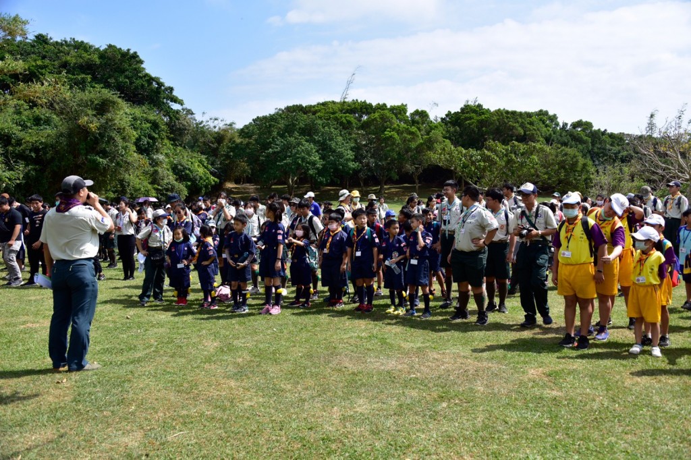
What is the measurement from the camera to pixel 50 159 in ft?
78.4

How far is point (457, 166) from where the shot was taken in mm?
43156

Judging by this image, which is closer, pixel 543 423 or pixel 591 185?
pixel 543 423

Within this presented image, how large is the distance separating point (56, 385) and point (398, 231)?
236 inches

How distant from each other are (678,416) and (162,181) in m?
32.9

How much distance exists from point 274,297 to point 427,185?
1896 inches

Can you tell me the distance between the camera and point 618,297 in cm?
952

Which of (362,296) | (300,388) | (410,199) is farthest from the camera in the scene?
(410,199)

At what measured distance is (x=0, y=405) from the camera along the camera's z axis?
485 cm

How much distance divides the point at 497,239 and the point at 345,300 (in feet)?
10.8

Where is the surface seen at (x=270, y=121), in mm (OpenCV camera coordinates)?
(-7225, -10494, 48375)

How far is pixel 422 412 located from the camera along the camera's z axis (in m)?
4.62

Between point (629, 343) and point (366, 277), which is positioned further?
point (366, 277)

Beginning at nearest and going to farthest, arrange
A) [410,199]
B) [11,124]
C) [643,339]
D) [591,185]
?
1. [643,339]
2. [410,199]
3. [11,124]
4. [591,185]

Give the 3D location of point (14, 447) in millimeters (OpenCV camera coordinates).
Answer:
(-2680, 1762, 4043)

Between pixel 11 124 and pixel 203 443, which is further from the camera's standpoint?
pixel 11 124

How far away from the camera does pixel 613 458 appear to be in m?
3.77

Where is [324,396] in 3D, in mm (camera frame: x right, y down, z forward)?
(-207, 1674, 5023)

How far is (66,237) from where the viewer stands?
5.55 meters

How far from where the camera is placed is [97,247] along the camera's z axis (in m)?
5.85

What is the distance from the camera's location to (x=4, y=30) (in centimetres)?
1573

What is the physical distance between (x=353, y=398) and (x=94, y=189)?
77.3 feet

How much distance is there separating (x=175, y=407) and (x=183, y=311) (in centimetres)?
448
